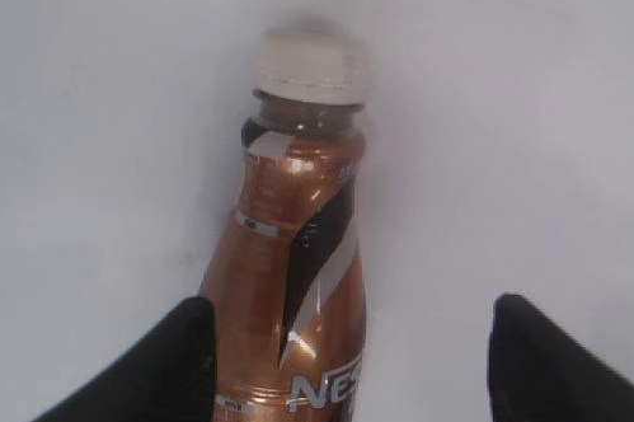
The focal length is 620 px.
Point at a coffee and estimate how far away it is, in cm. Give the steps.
Location: (296, 310)
Endpoints: (210, 263), (361, 269)
Size in the image = √((361 - 210)² + (269 - 263)²) = 151 px
Physical size ≈ 4.7 cm
Distance = focal length × physical size / size in the image = 620 × 4.7 / 151 = 19.3 cm
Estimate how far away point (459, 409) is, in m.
0.259
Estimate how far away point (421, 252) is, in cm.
23.6
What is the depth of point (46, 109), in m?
0.209
